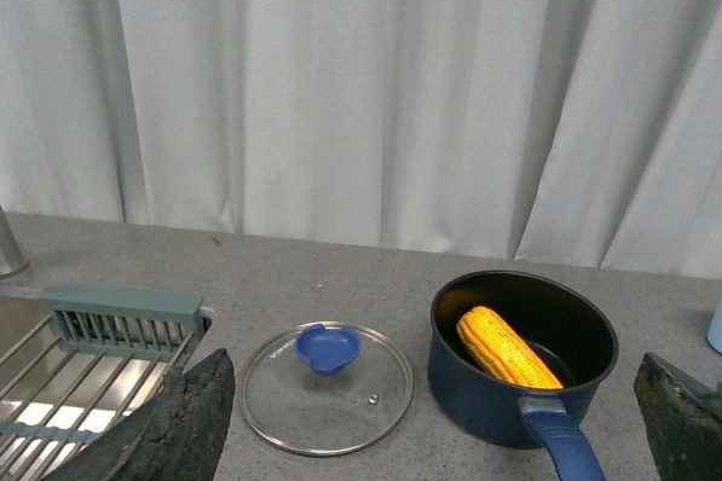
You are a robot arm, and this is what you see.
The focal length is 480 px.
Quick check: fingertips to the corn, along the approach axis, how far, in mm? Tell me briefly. About 276 millimetres along the axis.
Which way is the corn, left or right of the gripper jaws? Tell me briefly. For the corn, it's right.
